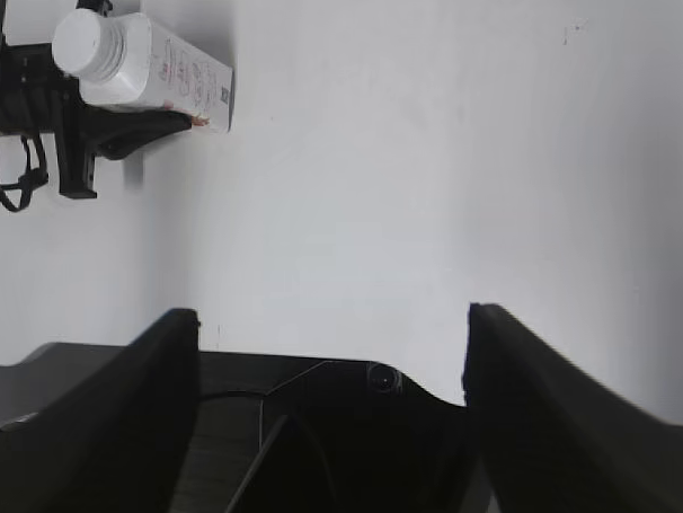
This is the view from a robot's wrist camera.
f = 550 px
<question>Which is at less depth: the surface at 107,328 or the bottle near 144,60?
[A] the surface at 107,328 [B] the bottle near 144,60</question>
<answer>B</answer>
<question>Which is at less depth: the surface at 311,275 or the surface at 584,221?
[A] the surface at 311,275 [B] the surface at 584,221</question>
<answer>B</answer>
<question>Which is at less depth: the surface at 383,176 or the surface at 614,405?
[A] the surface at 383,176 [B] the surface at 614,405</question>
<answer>B</answer>
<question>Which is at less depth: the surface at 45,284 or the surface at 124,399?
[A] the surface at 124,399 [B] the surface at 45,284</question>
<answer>A</answer>
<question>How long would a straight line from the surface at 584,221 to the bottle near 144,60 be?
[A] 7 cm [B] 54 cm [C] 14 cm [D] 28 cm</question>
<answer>D</answer>
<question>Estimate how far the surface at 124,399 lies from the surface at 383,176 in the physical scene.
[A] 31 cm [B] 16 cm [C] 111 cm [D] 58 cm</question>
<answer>A</answer>
